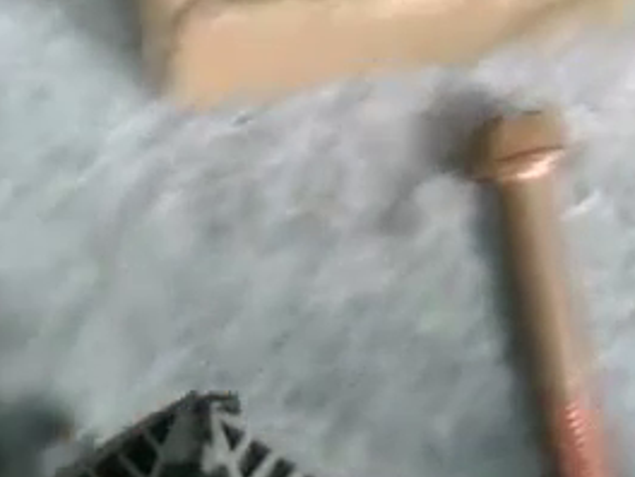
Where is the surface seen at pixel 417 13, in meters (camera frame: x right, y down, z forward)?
(0.014, -0.032, 0.159)

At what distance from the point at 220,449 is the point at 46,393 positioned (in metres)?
0.070

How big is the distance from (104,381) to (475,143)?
0.249 ft

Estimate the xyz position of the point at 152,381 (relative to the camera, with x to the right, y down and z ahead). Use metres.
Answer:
(-0.028, 0.024, 0.182)

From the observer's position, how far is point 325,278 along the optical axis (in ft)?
0.621

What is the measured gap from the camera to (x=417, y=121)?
0.196 meters

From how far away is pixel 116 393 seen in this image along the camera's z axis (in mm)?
180

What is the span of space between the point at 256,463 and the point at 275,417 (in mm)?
65

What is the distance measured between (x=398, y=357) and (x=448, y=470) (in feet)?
0.070

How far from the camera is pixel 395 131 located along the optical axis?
19.5 centimetres

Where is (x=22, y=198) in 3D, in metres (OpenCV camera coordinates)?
(-0.050, -0.007, 0.183)

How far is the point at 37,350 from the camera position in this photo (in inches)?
7.06

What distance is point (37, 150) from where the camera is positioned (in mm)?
185

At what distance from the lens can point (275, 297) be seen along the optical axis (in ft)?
0.614

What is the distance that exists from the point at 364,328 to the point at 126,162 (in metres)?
0.050

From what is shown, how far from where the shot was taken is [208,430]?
0.122 metres

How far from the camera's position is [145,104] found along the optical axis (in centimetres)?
18.9

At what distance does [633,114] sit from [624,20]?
0.017 metres
